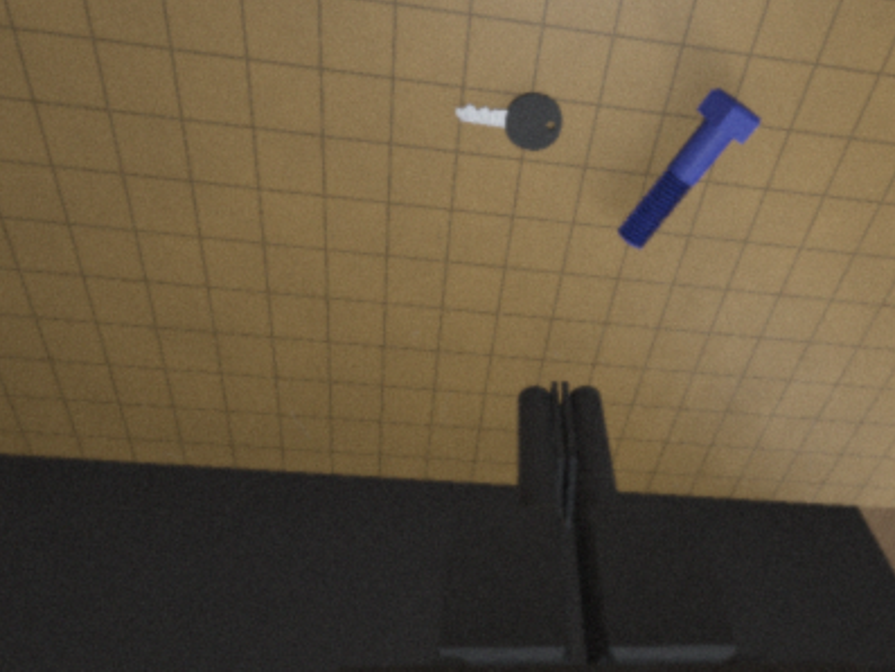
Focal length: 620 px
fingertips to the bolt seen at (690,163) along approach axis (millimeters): 161
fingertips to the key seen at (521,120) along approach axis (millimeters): 174
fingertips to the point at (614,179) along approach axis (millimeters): 180
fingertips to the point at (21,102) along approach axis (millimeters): 172
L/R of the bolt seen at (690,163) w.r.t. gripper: right
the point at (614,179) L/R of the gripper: right
